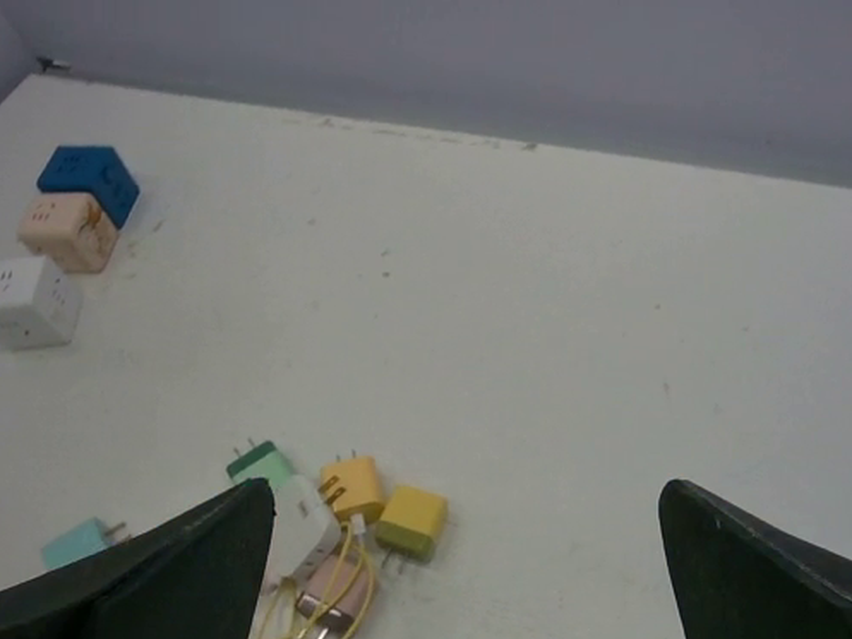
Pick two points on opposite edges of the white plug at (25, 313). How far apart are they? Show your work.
True size ≈ 7.7 cm
Endpoints: (19, 260), (29, 346)
Apparent size = √((29 − 19)² + (346 − 260)²) = 87 px
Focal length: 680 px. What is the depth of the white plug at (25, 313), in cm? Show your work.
Depth = focal length × true size ÷ apparent size = 680 × 7.7 ÷ 87 = 60.2 cm
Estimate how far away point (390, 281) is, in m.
0.623
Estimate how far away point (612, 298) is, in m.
0.595
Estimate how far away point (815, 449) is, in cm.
51.0
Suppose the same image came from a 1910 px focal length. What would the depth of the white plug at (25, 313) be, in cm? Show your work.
Depth = focal length × true size ÷ apparent size = 1910 × 7.7 ÷ 87 = 169.0 cm
